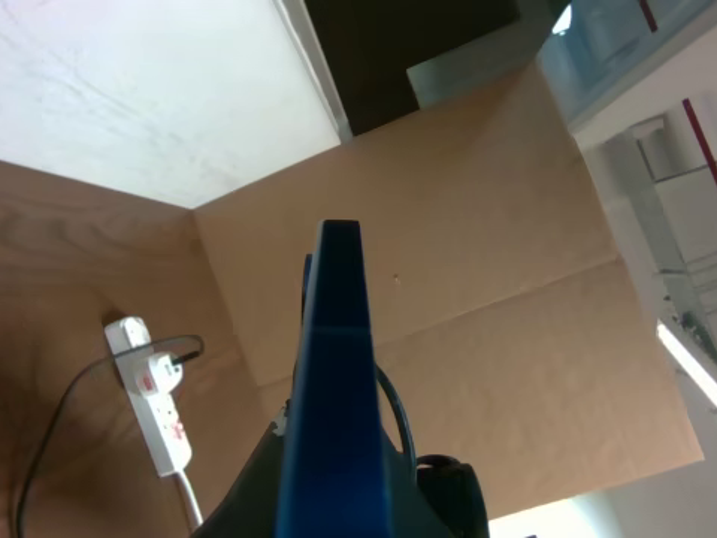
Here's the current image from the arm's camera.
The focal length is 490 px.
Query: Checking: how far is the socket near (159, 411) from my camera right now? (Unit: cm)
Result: 60.0 centimeters
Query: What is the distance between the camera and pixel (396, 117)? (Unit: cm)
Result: 98.0 centimeters
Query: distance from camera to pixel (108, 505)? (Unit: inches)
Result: 19.5 inches
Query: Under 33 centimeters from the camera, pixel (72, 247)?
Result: no
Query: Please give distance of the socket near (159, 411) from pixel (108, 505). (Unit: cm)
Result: 12.6 centimeters
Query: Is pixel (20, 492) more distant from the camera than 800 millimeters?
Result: no
